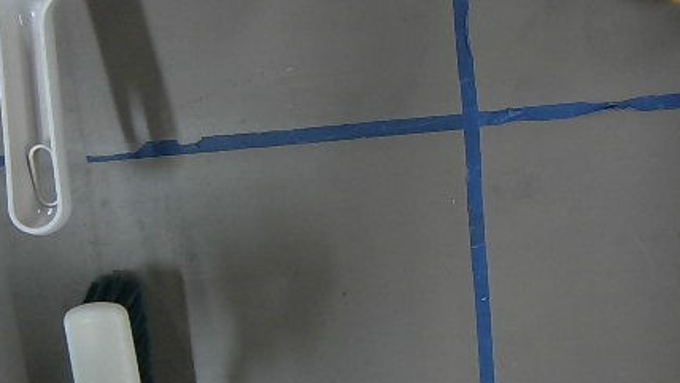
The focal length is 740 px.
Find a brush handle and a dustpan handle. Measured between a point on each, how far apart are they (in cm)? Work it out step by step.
Brush handle: pixel (99, 337), depth ≈ 44.3 cm
Dustpan handle: pixel (21, 19), depth ≈ 40.6 cm
Difference across the image ≈ 18.5 cm
Depth difference = 44.3 - 40.6 = 3.7 cm
Distance = √(difference across the image² + depth difference²) = √(18.5² + 3.7²) = 18.9 cm
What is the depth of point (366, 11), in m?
0.466
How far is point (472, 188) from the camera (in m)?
0.487
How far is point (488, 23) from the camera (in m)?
0.468
